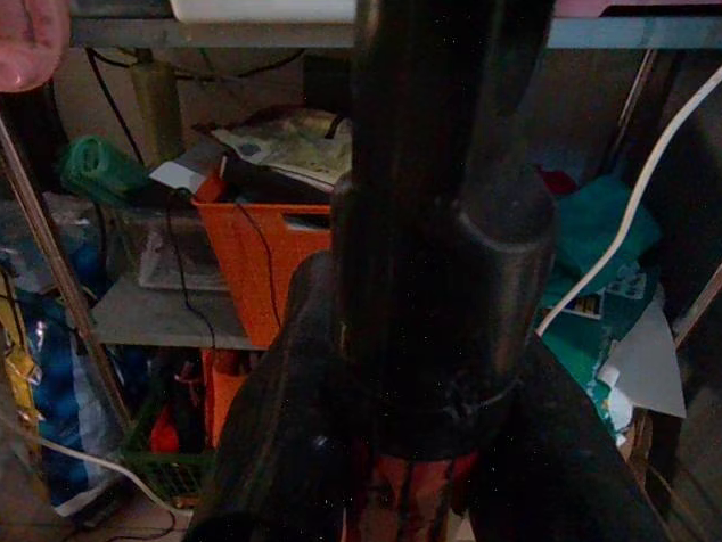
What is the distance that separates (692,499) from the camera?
25.71 inches

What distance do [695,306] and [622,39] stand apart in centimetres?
34.8

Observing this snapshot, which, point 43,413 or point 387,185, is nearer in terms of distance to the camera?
point 387,185

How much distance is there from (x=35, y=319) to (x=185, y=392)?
0.24m

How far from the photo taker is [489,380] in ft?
0.18

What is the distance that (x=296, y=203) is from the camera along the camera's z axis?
49.1 cm

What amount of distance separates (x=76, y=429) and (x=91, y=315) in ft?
0.81

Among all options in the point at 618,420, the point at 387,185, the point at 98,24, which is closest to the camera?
the point at 387,185

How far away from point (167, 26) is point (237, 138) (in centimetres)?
16.1

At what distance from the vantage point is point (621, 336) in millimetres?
566

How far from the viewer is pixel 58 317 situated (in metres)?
0.68

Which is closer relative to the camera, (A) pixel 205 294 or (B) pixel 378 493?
(B) pixel 378 493

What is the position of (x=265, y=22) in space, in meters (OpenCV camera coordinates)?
(-0.072, -0.190, 0.354)

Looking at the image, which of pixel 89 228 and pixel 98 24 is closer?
pixel 98 24

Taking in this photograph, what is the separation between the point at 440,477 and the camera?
6.0cm

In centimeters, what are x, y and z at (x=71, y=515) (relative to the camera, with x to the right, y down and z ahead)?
(-50.4, 42.5, 81.0)

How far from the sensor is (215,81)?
731mm

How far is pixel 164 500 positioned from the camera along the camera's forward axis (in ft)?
2.50

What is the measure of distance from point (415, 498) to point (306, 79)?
26.84 inches

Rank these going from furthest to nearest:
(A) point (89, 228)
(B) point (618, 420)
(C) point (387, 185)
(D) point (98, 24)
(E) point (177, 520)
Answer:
(E) point (177, 520), (A) point (89, 228), (B) point (618, 420), (D) point (98, 24), (C) point (387, 185)

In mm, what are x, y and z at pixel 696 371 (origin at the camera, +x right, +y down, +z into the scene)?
(468, 141, 643)

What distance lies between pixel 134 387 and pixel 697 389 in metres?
0.85

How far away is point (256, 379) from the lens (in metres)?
0.06
